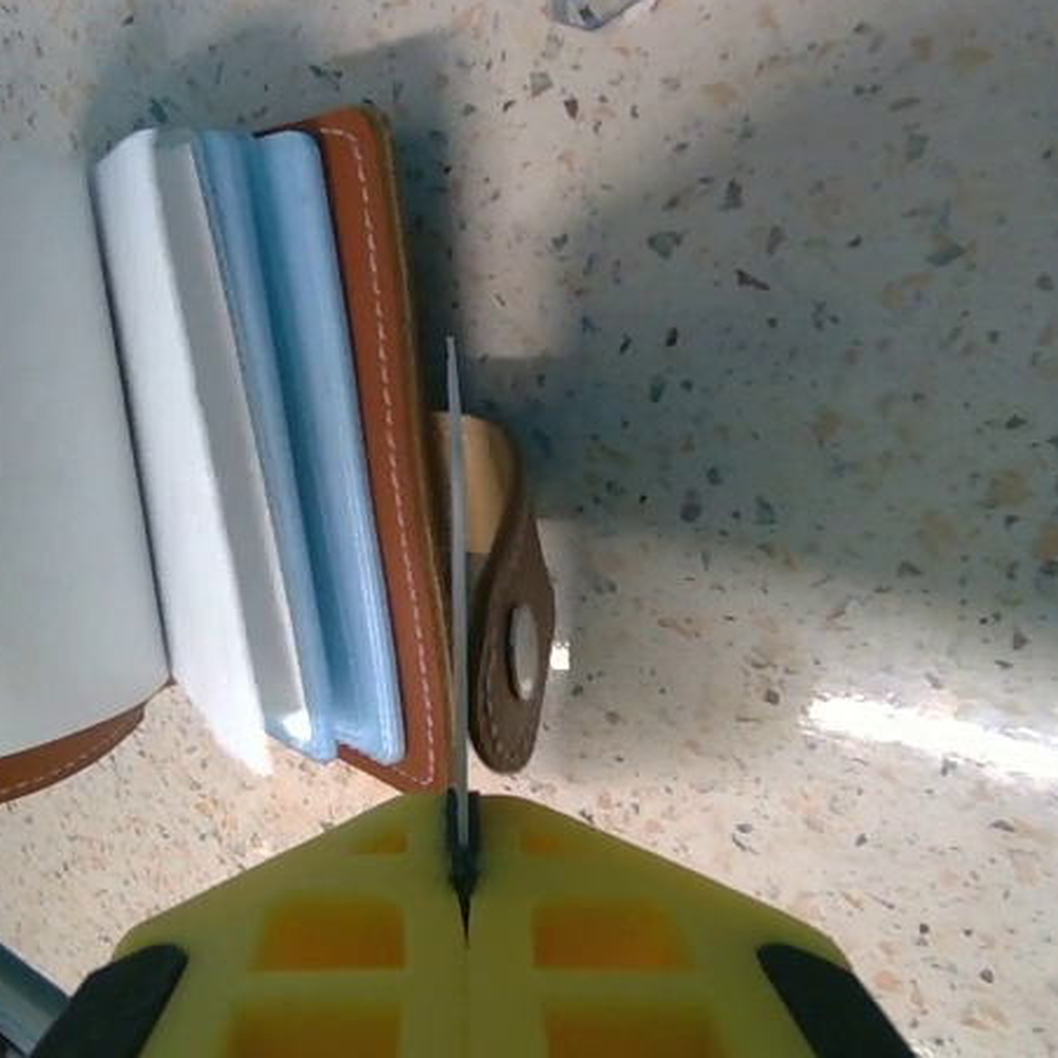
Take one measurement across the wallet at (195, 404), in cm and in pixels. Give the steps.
Physical size ≈ 8.6 cm
Endpoints: (188, 134), (204, 717)
Size in pixels = √((204 - 188)² + (717 - 134)²) = 583 px
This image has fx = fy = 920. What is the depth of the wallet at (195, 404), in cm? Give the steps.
Distance = focal length · physical size / size in pixels = 920 · 8.6 / 583 = 13.6 cm
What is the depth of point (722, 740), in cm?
12.9
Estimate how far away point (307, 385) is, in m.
0.125
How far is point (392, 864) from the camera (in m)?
0.075
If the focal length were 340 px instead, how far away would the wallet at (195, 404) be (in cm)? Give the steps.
Distance = focal length · physical size / size in pixels = 340 · 8.6 / 583 = 5.0 cm
